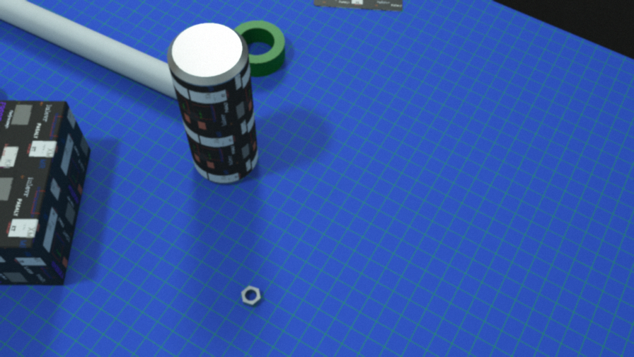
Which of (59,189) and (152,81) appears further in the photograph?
(152,81)

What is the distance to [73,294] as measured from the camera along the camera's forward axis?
481mm

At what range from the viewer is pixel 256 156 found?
0.530 metres

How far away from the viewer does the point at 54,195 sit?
1.524ft

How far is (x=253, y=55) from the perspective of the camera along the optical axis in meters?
0.575

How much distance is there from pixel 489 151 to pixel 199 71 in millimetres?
263

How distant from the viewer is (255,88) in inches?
22.84

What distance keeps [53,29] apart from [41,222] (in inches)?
8.53

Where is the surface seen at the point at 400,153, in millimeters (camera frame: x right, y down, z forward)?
(70, -21, 550)

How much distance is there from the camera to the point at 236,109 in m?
0.451

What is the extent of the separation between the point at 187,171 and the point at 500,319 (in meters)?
0.270

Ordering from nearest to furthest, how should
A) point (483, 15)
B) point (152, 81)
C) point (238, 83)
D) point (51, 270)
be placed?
point (238, 83) < point (51, 270) < point (152, 81) < point (483, 15)

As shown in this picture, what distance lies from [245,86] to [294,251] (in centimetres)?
13.5

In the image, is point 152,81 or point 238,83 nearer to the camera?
point 238,83

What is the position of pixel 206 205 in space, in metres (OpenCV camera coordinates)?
(-0.087, 0.022, 0.521)

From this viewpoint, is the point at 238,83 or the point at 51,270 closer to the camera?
the point at 238,83

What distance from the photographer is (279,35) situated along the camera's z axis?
0.587 metres

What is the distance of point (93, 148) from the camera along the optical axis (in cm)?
54.5

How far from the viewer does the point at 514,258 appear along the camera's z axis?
505 mm

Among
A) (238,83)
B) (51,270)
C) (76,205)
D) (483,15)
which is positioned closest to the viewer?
(238,83)

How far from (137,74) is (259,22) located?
4.68 inches

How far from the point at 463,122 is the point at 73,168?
322 millimetres

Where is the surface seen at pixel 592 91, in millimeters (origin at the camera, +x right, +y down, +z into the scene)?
(247, -78, 589)
